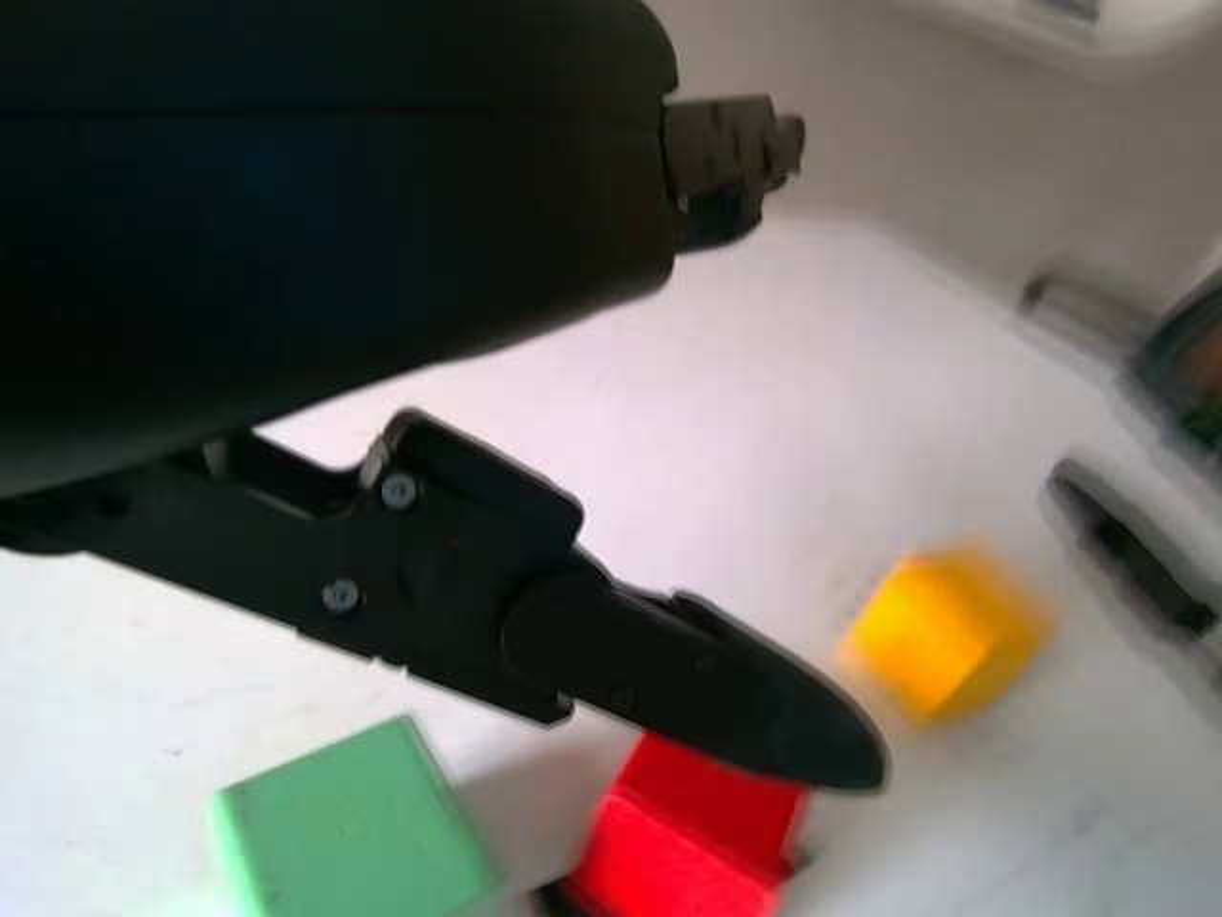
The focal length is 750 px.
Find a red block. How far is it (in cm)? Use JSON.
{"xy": [688, 841], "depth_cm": 17.5}
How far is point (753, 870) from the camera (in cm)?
17.2
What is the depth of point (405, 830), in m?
0.160
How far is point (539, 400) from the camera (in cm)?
35.9
